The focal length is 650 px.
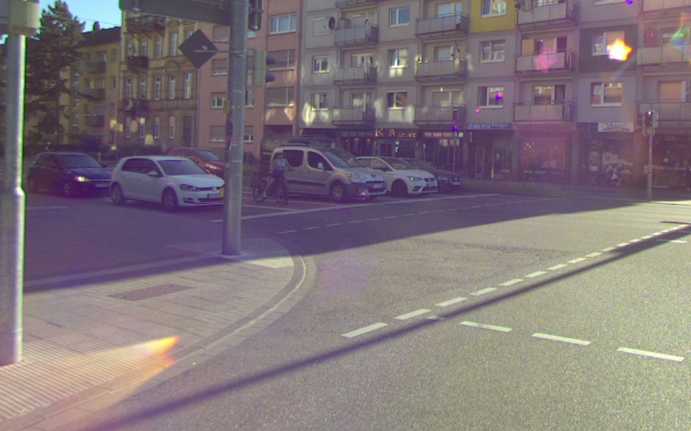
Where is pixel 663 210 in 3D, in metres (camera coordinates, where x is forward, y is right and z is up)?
(17.46, 8.81, 0.12)

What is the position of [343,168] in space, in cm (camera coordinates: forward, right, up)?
(2057, -2, 142)

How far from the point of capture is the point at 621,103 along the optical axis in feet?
113

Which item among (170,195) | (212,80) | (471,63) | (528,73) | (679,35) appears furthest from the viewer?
(212,80)

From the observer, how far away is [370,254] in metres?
10.4

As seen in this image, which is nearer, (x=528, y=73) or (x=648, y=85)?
(x=648, y=85)

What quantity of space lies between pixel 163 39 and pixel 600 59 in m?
43.1

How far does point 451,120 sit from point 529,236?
97.4ft

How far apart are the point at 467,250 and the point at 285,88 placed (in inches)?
1709

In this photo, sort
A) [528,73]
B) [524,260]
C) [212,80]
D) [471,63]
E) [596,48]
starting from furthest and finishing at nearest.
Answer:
[212,80] > [471,63] > [528,73] > [596,48] > [524,260]

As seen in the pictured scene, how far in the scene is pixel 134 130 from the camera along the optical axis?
220ft

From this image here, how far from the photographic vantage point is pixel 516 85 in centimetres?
3860

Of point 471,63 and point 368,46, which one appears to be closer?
point 471,63

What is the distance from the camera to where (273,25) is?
5334 centimetres

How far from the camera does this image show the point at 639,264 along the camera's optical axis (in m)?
9.03

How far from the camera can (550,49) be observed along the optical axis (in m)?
36.0

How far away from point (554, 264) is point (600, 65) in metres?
29.7

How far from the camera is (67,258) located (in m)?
9.58

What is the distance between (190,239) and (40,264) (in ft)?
9.08

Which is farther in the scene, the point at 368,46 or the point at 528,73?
the point at 368,46

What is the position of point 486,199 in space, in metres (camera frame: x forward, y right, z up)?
(20.96, 4.61, 0.50)

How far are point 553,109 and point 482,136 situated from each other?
7.23 metres

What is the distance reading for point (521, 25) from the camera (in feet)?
124
